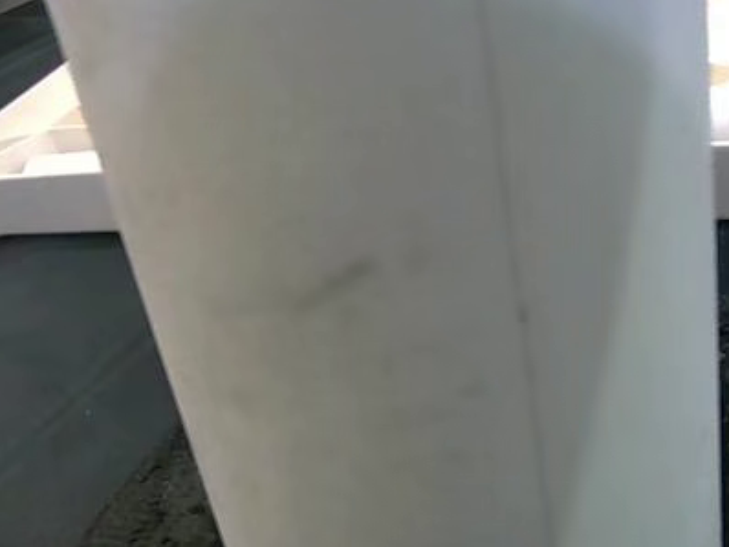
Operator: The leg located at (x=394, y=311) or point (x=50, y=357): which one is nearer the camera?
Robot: leg located at (x=394, y=311)
